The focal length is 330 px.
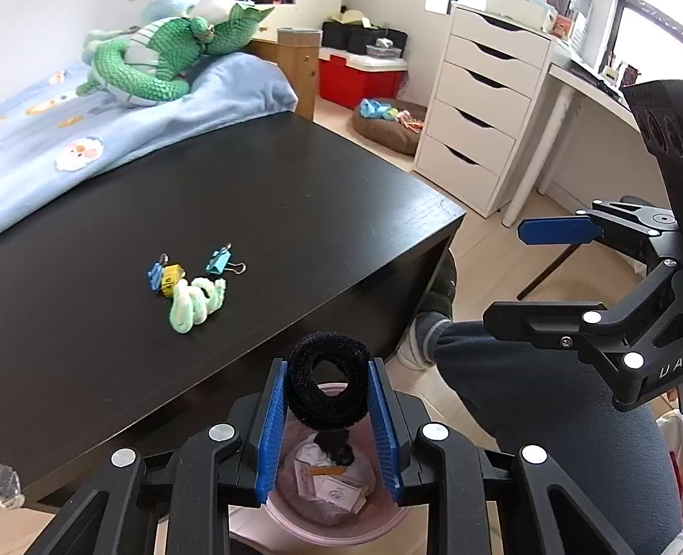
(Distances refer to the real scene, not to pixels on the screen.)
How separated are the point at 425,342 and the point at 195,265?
0.439 metres

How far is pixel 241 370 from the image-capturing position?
0.246 metres

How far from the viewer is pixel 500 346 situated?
329 mm

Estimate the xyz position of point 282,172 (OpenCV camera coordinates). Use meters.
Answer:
(-0.076, -0.137, 0.412)

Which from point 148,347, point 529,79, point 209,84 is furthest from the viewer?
point 529,79

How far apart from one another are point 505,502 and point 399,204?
1.185ft

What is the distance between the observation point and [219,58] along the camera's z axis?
55.2 cm

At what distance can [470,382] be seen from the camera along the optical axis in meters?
0.371

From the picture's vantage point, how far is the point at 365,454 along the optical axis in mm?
510

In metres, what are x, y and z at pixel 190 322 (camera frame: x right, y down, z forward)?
(-0.115, 0.034, 0.232)

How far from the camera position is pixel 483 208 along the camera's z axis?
1.083 metres

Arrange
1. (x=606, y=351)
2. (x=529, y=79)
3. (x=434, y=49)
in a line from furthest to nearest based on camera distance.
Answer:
(x=434, y=49) > (x=529, y=79) > (x=606, y=351)

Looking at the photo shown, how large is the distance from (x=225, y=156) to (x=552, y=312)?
44.5 centimetres

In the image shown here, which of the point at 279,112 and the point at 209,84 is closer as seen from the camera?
the point at 209,84

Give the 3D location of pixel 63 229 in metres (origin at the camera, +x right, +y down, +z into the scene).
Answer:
(-0.348, -0.066, 0.303)

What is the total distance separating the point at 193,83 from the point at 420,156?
2.872ft

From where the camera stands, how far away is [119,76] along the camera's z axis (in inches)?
14.88

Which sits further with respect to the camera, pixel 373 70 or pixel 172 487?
pixel 373 70

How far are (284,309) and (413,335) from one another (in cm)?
40.7

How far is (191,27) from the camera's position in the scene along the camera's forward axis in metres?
0.429

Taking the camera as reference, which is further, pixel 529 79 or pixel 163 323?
pixel 529 79

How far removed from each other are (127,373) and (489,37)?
1.130 meters

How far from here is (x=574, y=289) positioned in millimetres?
912
